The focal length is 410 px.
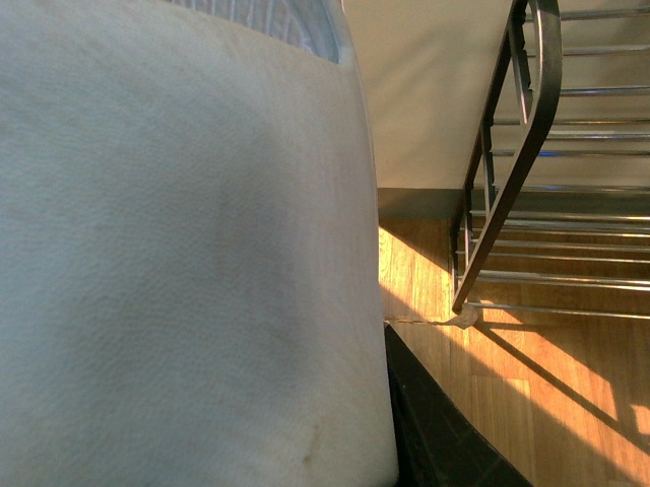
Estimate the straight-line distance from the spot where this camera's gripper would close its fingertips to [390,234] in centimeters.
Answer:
71.0

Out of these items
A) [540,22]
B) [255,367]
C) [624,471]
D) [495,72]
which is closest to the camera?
[255,367]

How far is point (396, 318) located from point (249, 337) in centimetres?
68.1

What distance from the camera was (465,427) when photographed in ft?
0.215

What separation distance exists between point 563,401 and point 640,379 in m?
0.128

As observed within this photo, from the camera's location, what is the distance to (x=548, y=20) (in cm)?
28.9

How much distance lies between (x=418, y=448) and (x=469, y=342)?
69.1 cm

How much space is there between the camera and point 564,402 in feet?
2.102

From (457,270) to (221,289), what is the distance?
0.714 metres

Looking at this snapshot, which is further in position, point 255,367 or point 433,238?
point 433,238

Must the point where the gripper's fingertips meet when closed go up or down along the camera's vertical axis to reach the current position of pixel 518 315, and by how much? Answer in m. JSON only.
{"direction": "down", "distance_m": 0.094}

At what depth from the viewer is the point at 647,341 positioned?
66.4 cm

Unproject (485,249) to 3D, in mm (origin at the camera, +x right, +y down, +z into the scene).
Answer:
(189, 0, 474)

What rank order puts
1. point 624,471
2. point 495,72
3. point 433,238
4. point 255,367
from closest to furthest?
point 255,367
point 495,72
point 624,471
point 433,238

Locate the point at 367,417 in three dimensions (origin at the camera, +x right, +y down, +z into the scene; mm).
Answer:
(7, 28, 67)

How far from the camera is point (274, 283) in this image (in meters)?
0.066

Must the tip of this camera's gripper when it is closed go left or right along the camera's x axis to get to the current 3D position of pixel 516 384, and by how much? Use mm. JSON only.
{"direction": "right", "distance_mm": 306}

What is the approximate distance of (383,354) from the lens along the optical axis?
0.255 ft

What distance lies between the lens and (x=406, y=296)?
2.419 ft

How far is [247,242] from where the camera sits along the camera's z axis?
0.065m

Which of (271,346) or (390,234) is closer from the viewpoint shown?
(271,346)

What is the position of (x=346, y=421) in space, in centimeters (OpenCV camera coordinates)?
(0.4, 2.7, 6.4)

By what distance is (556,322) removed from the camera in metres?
0.692

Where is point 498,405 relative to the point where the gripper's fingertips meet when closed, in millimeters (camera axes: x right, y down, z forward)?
(271, 231, 548)

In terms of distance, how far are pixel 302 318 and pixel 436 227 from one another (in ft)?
2.491
